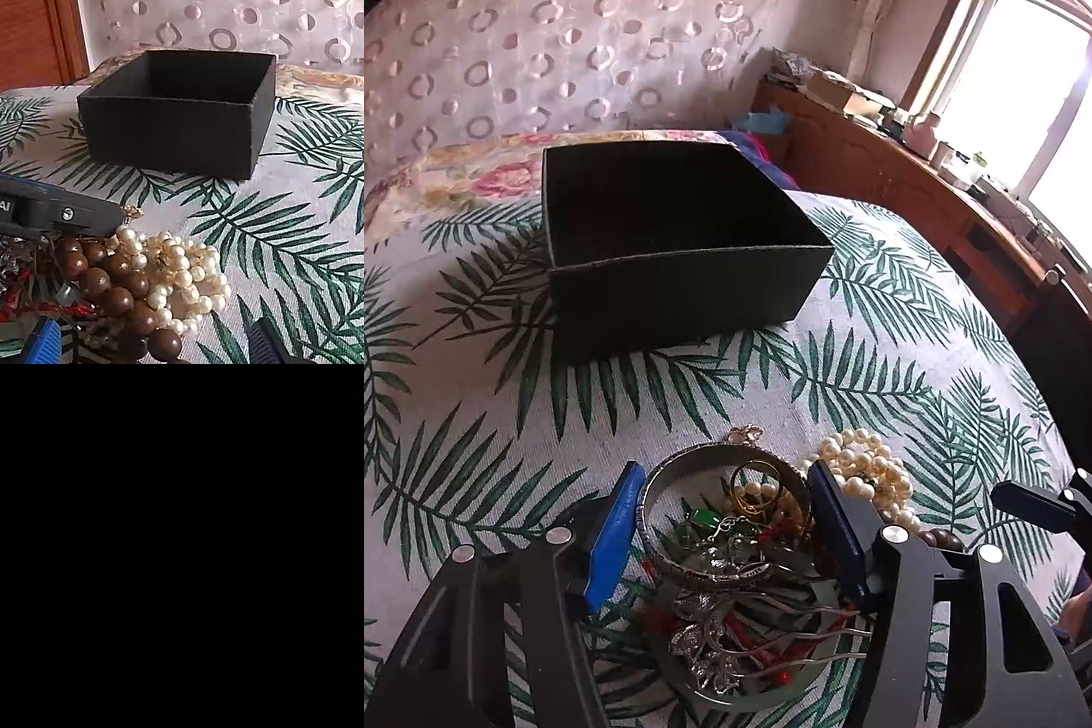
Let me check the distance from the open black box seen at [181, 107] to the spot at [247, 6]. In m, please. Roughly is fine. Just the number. 1.94
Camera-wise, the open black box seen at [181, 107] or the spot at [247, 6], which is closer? open black box seen at [181, 107]
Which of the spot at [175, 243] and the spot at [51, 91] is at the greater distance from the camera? spot at [51, 91]
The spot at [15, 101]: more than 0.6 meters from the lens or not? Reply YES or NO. NO
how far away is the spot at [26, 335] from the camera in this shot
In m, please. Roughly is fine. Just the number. 0.16
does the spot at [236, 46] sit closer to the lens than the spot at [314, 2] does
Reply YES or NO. NO
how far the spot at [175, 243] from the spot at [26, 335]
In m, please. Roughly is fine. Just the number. 0.09
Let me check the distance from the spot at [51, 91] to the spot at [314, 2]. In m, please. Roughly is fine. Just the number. 1.79
